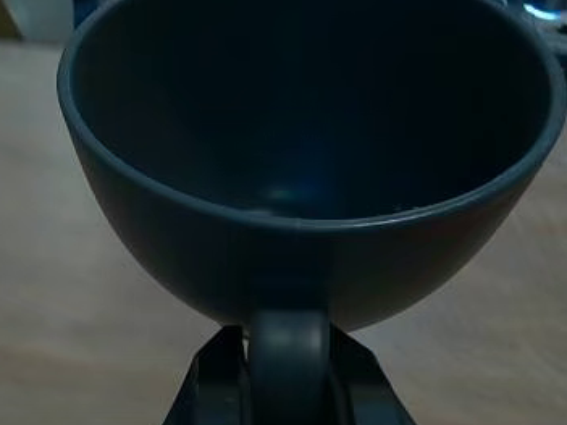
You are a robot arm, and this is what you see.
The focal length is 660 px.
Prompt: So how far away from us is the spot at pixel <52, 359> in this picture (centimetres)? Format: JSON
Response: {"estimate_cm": 22.6}

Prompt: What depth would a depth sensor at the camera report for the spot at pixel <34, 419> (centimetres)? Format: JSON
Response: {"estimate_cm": 20.1}

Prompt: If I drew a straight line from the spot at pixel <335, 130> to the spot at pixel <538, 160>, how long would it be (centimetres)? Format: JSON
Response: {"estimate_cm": 7.4}

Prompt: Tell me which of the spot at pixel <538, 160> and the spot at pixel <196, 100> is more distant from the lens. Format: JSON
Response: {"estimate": "spot at pixel <196, 100>"}

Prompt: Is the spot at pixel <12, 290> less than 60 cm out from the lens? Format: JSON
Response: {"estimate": true}

